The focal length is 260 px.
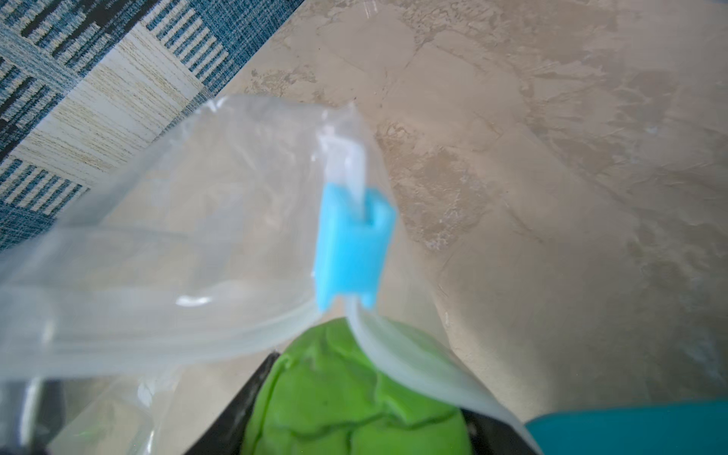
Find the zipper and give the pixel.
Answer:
(413, 366)

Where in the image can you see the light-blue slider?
(351, 252)

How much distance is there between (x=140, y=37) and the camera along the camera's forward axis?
14.70 inches

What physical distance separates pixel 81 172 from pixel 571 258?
65.5 cm

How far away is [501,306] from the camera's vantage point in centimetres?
18.7

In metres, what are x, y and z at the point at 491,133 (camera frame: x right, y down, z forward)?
(0.120, -0.077, 0.234)

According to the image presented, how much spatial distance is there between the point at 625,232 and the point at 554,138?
0.275 ft

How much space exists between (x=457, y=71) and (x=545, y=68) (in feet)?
0.257

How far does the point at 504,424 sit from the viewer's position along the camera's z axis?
0.063 metres

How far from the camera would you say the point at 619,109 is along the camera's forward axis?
20.4 cm

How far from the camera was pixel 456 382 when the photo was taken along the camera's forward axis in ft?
0.249

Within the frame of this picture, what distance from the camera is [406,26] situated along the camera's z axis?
31.8 centimetres

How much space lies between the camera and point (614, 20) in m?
0.230

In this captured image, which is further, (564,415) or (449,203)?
(449,203)

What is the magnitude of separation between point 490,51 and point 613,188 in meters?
0.170

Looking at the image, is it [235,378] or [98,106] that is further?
[98,106]

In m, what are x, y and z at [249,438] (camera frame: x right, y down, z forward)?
(-0.027, 0.050, 0.064)

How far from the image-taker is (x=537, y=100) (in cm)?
22.9

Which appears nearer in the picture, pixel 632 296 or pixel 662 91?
pixel 632 296
